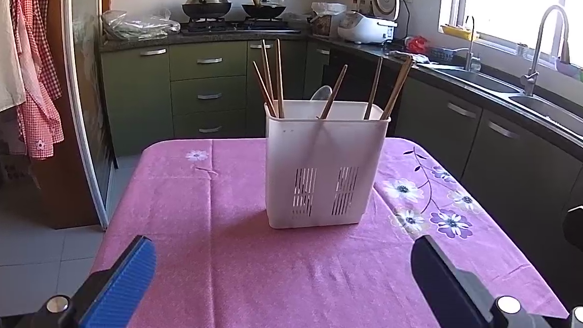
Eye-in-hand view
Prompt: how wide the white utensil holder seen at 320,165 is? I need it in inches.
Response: 5.4 in

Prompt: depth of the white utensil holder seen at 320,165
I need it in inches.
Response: 14.3 in

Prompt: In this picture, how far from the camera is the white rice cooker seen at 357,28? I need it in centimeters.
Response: 158.9 cm

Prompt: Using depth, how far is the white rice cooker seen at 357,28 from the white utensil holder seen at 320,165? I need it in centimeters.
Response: 146.0 cm

